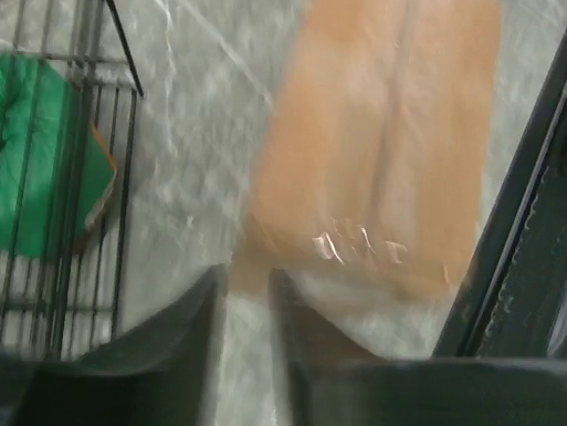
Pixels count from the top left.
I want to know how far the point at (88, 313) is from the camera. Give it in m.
~0.355 m
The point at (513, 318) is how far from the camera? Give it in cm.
~42.2 cm
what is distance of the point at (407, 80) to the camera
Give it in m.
~0.208 m
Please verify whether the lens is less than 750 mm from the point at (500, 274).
yes
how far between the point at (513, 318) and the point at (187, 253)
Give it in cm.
~31.8 cm
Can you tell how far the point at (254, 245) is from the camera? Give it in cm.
~18.4 cm
